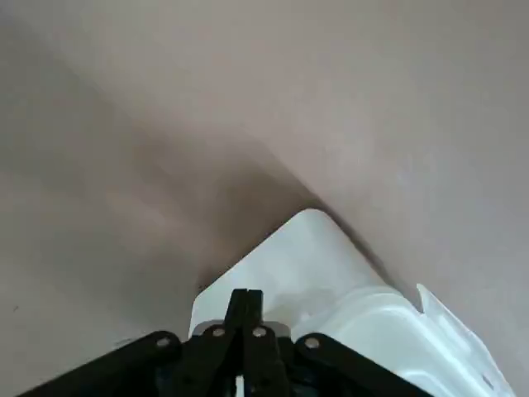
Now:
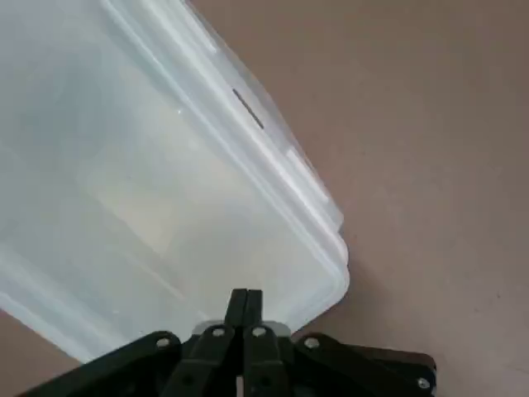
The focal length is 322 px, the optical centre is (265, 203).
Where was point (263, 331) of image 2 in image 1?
on the gripper
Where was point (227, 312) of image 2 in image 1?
on the gripper
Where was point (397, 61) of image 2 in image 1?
out of view
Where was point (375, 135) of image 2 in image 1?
[501, 274]
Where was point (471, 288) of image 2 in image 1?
out of view
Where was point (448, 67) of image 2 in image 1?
out of view
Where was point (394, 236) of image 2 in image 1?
[503, 342]
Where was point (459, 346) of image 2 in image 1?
out of view
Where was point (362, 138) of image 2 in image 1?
[489, 278]
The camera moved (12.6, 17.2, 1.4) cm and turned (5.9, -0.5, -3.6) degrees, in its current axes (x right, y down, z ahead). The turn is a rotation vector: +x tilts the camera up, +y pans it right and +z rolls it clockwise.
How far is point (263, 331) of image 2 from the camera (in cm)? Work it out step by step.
Match in image 1: it moves with the camera, so can't triangulate
Depth by eye ≈ 10.8 cm
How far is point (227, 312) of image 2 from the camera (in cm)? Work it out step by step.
Match in image 1: it moves with the camera, so can't triangulate
Depth by eye ≈ 12.7 cm
